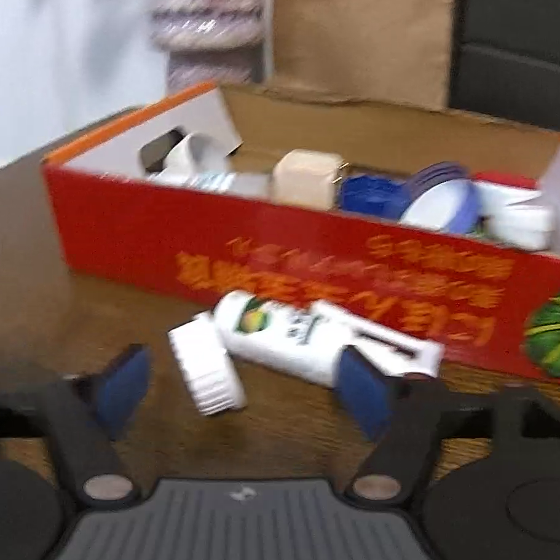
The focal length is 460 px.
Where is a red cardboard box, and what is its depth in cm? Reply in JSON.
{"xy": [366, 268], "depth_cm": 18.7}
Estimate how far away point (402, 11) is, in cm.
39.3
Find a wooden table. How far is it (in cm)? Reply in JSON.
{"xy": [58, 324], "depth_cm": 22.6}
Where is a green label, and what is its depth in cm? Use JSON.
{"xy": [293, 336], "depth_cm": 18.5}
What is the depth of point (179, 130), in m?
0.351
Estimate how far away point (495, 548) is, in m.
0.039
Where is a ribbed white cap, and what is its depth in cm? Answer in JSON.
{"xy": [209, 369], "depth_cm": 15.8}
